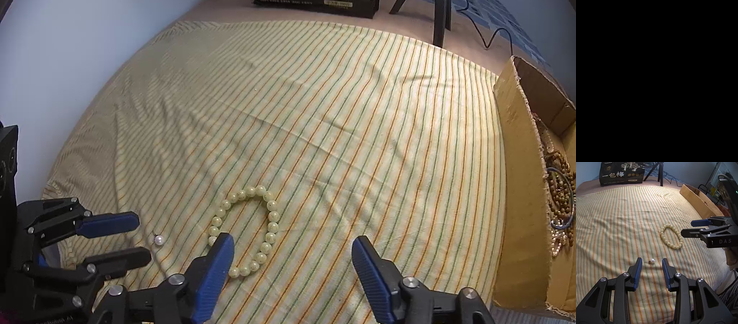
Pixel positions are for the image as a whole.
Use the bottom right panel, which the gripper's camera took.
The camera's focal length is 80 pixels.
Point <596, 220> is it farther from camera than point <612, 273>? Yes.
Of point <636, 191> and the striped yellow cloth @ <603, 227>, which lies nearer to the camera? The striped yellow cloth @ <603, 227> is closer.
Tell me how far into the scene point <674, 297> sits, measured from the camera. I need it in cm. 11.9cm.
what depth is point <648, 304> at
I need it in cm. The camera is 10.4cm from point <648, 304>.
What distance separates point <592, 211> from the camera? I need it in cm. The depth is 15.2cm.
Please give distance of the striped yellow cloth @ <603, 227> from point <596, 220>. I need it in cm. My estimate is 3.6cm.
